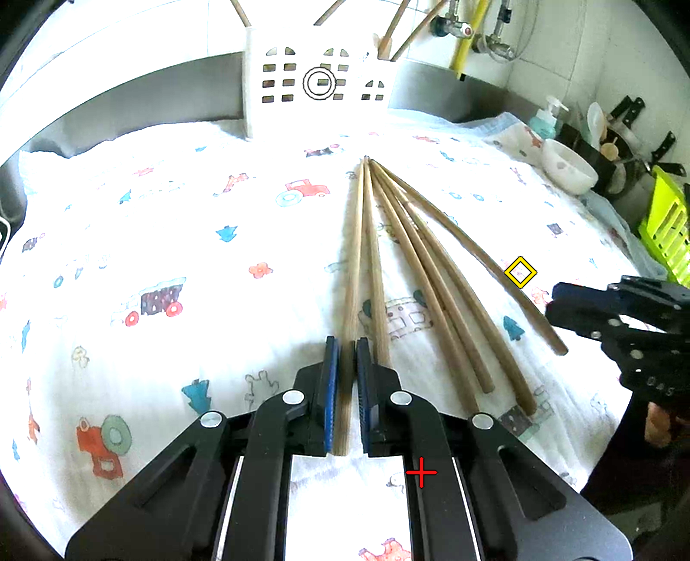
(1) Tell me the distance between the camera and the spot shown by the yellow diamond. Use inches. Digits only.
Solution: 7.0
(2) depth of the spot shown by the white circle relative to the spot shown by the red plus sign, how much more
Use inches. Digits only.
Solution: 7.4
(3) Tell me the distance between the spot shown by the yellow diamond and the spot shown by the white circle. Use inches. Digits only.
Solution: 11.0
